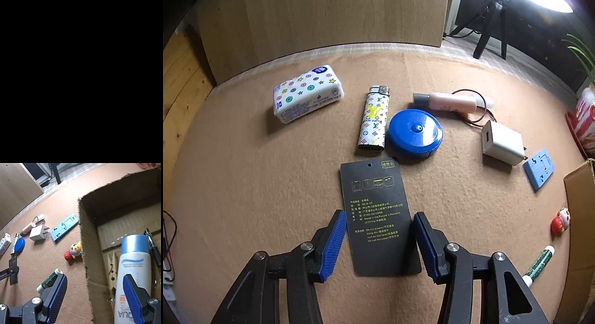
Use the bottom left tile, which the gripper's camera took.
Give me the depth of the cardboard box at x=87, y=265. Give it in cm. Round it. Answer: The cardboard box at x=87, y=265 sits about 15 cm away.
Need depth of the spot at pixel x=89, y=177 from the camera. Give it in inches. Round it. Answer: 14 in or so.
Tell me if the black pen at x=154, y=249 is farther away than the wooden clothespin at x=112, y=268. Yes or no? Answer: No.
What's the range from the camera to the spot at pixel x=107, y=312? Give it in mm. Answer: It's 144 mm away.
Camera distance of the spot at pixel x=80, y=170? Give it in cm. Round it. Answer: Depth: 42 cm.
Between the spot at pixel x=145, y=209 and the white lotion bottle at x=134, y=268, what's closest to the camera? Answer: The white lotion bottle at x=134, y=268, by the look of it.
